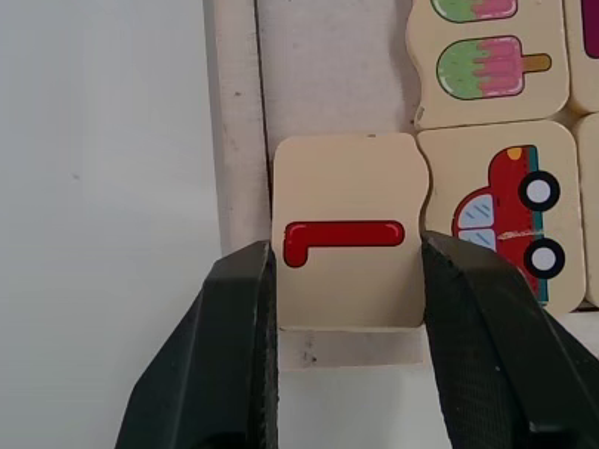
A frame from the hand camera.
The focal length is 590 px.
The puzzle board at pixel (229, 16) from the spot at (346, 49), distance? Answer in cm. Around 2.3 centimetres.
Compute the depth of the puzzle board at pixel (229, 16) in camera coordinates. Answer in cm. Around 11.0 centimetres.
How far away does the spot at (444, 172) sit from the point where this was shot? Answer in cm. Around 10.8 centimetres.
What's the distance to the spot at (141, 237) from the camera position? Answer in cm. Around 11.7 centimetres.
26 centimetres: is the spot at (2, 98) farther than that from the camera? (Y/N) N.
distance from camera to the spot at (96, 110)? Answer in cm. Around 11.6 centimetres.
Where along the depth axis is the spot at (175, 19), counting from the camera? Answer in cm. Around 11.2 centimetres.
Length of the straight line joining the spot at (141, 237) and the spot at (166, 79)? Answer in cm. Around 3.2 centimetres.
